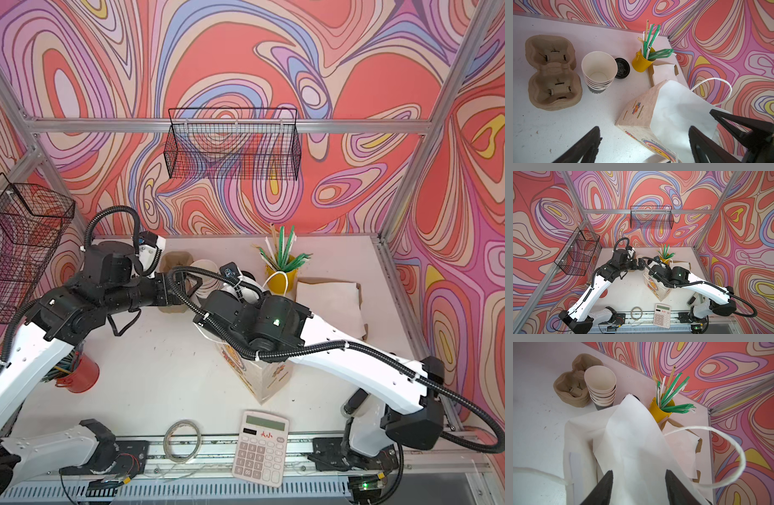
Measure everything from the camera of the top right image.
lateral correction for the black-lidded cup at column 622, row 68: Left.
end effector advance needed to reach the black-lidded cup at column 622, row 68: 36.6 cm.
